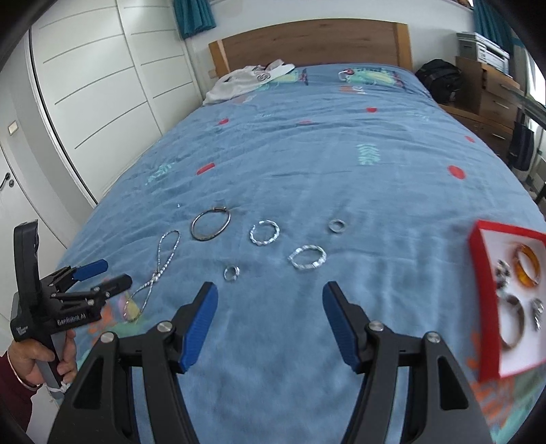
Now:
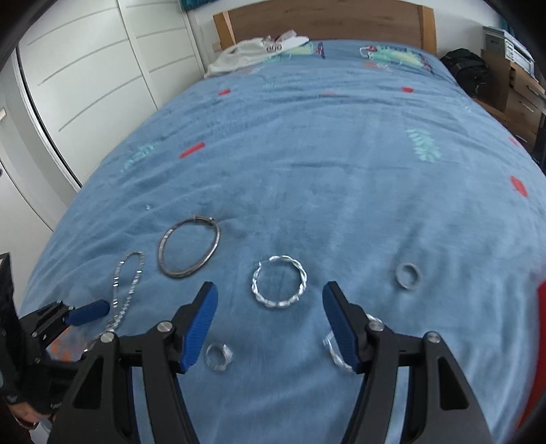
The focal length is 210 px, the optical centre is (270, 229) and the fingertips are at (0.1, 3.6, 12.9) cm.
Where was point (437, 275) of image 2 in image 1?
[357, 224]
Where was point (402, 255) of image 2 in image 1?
[334, 216]
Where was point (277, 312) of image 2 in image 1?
[264, 246]
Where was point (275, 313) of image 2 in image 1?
[262, 247]
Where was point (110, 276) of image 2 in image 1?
[154, 246]
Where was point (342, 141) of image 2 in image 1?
[307, 158]
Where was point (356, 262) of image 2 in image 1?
[306, 220]
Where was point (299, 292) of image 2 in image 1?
[275, 237]
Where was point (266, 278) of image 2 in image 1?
[257, 232]
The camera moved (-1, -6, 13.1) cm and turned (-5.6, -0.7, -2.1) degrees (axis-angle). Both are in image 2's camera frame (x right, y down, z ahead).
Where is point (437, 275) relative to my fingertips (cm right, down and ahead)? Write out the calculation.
In image 1: (357, 224)
Lens distortion: too large to triangulate
Depth ≈ 11.6 cm
Right of the camera ≈ 12.4 cm
Down from the camera ≈ 3.3 cm
From the fingertips = (right, down, depth) - fingertips = (12.4, 3.3, 11.6) - (0.1, 3.6, 12.9) = (12.3, -0.3, -1.3) cm
Between the fingers? no
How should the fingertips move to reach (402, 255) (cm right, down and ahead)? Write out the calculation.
In image 1: (334, 216)
Lens distortion: too large to triangulate
Depth ≈ 13.4 cm
Right of the camera ≈ 9.9 cm
Down from the camera ≈ 1.9 cm
From the fingertips = (right, down, depth) - fingertips = (9.9, 1.9, 13.4) - (0.1, 3.6, 12.9) = (9.8, -1.7, 0.5) cm
Between the fingers? no
